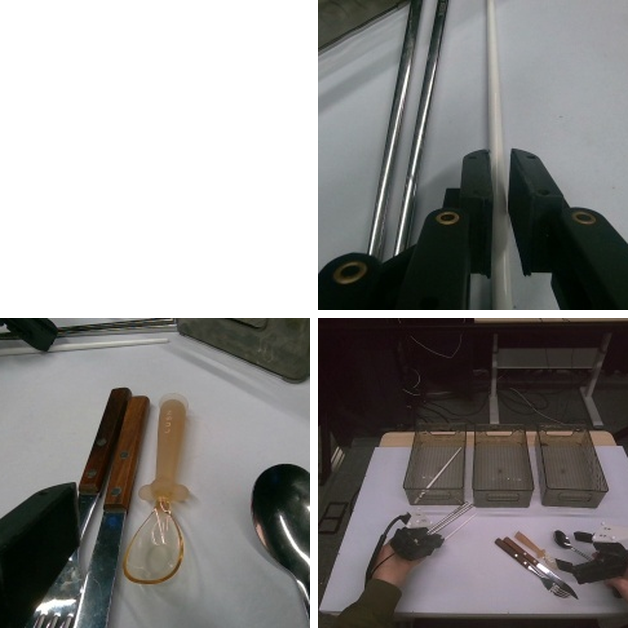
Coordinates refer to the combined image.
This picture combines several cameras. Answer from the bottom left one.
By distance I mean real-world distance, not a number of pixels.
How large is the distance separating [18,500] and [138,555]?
9.0 cm

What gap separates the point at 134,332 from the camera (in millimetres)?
308

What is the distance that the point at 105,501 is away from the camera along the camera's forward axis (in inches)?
6.03

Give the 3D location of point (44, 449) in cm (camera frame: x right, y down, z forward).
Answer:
(-7.8, -1.7, 20.7)

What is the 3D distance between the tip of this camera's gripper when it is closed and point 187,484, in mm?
50

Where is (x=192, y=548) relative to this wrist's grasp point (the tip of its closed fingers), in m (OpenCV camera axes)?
(0.000, 0.030, 0.024)

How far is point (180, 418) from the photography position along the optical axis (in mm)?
182

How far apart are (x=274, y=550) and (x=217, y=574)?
0.089 ft

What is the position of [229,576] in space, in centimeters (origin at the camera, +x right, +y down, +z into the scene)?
(3.3, 4.6, 12.2)

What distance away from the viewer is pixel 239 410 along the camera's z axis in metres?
0.19

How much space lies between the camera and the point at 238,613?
112mm

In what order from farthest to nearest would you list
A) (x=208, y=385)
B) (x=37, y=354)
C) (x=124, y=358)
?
(x=37, y=354), (x=124, y=358), (x=208, y=385)

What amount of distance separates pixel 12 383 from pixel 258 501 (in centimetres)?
26.1

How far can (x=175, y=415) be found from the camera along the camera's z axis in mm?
183

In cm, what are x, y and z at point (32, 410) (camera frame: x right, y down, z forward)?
(-10.1, -5.2, 24.3)

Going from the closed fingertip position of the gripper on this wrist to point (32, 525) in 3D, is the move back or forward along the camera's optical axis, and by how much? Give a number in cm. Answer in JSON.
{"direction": "back", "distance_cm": 4.1}

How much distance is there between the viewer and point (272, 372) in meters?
0.21

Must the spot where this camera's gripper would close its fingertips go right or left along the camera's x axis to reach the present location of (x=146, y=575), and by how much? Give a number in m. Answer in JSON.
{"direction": "left", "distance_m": 0.022}

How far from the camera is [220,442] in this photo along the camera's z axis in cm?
17.7

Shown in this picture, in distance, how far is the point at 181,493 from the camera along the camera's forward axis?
15.0 cm

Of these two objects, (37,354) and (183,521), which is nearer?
(183,521)

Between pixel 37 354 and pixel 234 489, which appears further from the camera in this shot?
pixel 37 354

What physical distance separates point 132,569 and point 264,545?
61 mm

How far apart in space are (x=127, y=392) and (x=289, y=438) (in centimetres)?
12.2

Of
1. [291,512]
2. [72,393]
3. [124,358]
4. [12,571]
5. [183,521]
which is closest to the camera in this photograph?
[12,571]

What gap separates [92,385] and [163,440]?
0.11 metres
